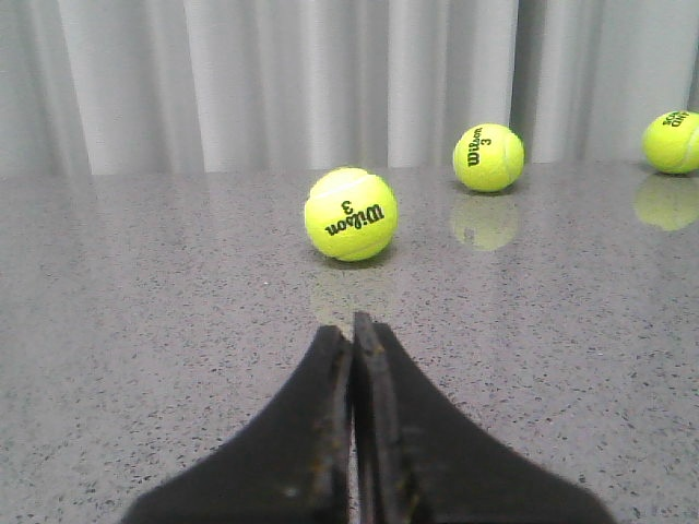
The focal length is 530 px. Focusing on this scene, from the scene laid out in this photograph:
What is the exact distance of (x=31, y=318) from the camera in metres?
0.336

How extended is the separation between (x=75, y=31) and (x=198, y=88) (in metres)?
0.141

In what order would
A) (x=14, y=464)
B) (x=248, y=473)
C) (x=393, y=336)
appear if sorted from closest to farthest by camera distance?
(x=248, y=473) < (x=393, y=336) < (x=14, y=464)

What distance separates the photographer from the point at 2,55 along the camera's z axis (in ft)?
2.041

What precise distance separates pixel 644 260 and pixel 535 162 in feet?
1.031

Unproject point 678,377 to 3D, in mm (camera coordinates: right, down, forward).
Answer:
(153, 65, 252)

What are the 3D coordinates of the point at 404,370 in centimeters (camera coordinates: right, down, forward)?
(1.0, 2.4, 9.5)

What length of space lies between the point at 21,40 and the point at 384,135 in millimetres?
438

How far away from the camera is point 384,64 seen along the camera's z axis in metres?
0.631

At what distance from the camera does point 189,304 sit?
13.50 inches

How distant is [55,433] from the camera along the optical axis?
23.5cm

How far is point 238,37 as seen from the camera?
24.27 inches

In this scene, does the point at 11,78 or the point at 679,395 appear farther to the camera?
the point at 11,78

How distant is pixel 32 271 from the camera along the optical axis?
0.407 m

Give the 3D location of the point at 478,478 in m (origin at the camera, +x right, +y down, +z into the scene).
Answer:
(0.015, 0.028, 0.063)

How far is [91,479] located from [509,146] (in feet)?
1.407

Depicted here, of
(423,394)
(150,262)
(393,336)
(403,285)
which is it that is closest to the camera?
(423,394)

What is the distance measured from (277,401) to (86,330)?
27.5 centimetres

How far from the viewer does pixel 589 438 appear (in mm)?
219

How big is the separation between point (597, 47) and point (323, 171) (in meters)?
0.355

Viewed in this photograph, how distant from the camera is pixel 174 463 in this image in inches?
8.50

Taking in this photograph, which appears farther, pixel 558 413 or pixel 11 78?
pixel 11 78

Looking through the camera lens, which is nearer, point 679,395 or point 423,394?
point 423,394
